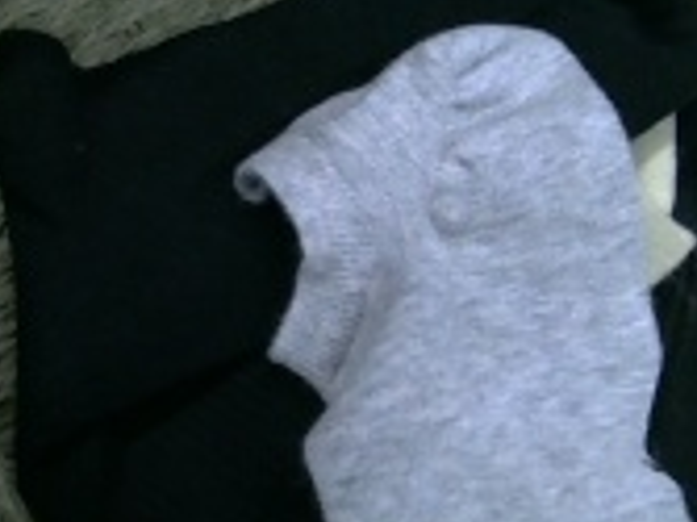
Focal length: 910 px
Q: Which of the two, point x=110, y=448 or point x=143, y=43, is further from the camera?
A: Point x=143, y=43 is more distant.
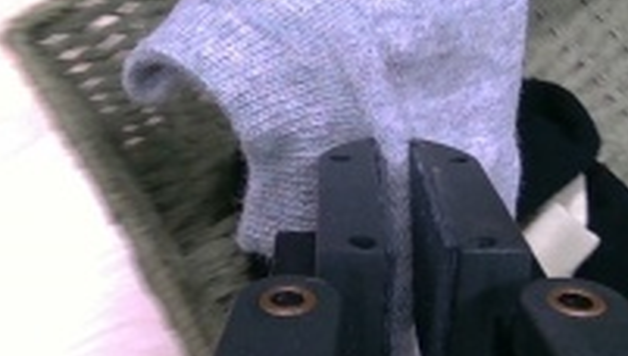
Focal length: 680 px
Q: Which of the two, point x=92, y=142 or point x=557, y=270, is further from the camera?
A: Point x=557, y=270 is more distant.
